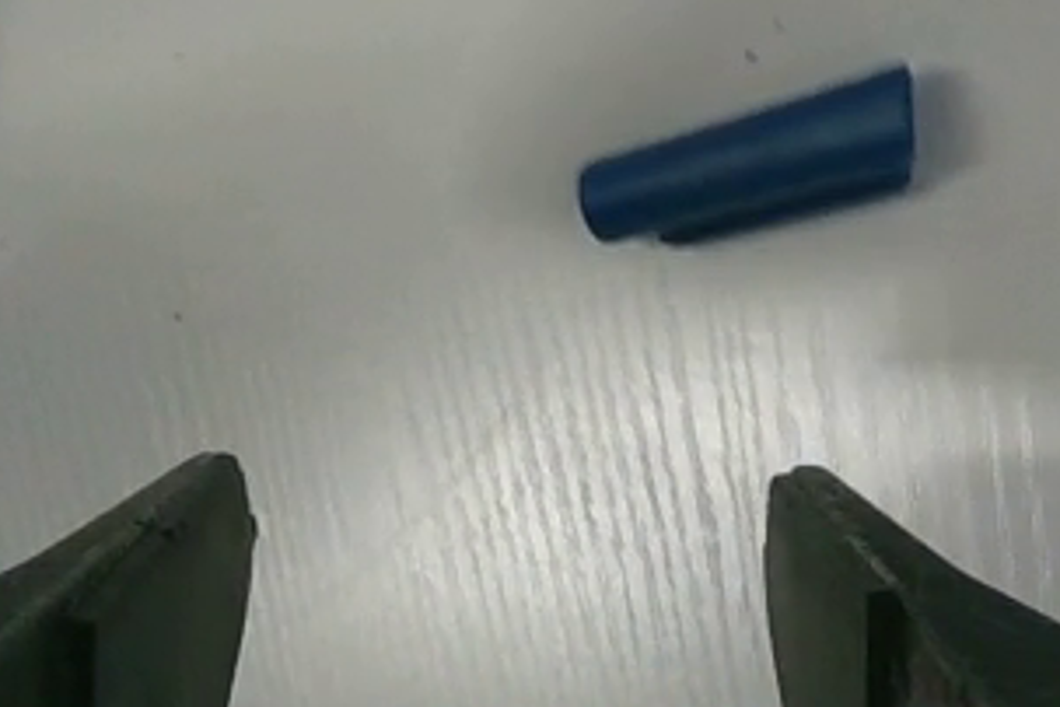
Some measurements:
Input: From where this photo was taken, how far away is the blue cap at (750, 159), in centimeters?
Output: ~15.9 cm
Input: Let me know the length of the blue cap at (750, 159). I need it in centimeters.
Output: ~4.1 cm
